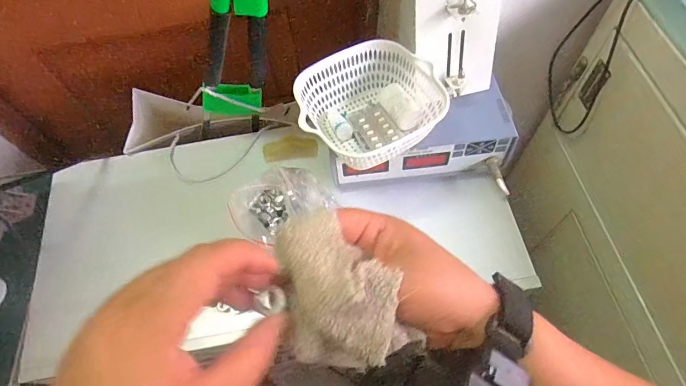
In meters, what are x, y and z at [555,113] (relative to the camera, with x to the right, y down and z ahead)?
(0.439, -0.164, 0.848)

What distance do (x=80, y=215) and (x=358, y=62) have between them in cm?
51.0

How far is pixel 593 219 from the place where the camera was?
796 millimetres

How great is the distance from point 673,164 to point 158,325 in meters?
0.707

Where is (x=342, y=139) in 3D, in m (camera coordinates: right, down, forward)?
(-0.001, -0.075, 0.568)

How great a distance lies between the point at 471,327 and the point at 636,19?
60.8 centimetres

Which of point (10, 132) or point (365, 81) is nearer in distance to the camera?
point (365, 81)

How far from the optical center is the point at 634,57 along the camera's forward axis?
61.9cm

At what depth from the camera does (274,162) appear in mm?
680

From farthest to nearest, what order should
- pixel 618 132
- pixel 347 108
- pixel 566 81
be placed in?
pixel 566 81 > pixel 618 132 > pixel 347 108

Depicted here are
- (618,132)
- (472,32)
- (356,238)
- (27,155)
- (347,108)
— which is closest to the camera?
(356,238)

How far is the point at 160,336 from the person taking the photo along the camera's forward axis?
164mm

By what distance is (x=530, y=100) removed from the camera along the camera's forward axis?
2.885 feet

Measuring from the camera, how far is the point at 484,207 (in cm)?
63.3

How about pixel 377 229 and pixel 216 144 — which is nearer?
pixel 377 229

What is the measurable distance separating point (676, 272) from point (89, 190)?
3.041ft

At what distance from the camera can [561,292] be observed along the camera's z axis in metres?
0.878

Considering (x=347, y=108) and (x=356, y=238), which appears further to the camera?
(x=347, y=108)

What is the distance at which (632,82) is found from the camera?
635 mm

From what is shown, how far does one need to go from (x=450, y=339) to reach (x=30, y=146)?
3.704 feet

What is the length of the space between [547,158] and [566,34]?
10.64 inches

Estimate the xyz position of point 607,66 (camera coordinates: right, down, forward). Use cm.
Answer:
(43.8, -20.8, 67.7)

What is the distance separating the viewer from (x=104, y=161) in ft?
2.280
